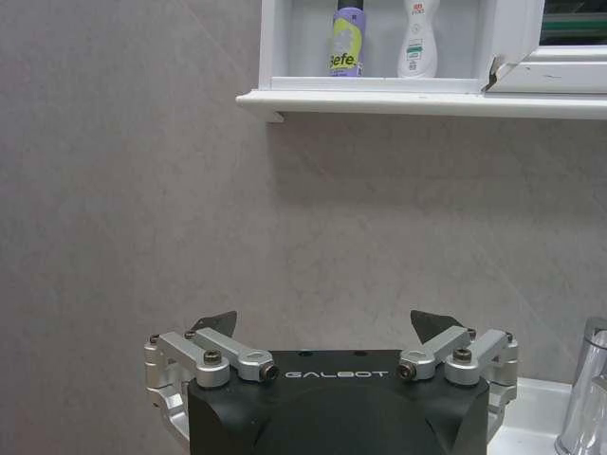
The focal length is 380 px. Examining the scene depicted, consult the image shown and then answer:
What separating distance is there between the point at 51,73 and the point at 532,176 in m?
0.775

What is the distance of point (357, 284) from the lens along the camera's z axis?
57.0cm

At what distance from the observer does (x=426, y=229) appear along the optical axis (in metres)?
0.541

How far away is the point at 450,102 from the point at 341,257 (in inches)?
10.47

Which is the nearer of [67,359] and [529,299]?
[529,299]

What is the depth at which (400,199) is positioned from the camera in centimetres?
54.2

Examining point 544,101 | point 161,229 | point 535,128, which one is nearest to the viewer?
point 544,101

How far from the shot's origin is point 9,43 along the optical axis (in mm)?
618

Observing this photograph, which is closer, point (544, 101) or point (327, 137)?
point (544, 101)

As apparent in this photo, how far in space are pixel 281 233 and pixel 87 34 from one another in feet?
1.494

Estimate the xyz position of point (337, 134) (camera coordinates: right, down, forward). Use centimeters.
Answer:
(4.5, -14.5, 54.6)

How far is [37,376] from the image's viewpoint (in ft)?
2.286

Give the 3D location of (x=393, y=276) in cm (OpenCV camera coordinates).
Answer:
(13.1, 6.7, 55.8)

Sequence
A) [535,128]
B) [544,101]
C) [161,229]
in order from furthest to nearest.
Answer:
[161,229], [535,128], [544,101]

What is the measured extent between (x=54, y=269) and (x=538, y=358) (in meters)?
0.816

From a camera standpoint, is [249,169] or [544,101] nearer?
[544,101]

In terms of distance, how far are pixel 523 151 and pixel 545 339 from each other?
0.275 m

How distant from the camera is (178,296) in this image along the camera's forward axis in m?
0.625

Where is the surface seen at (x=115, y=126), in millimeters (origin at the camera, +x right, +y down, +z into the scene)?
(-318, -175, 605)

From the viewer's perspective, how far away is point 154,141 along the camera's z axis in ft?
1.958

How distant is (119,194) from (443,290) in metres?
0.546

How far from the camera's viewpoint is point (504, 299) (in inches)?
21.03

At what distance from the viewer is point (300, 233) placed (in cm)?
57.5
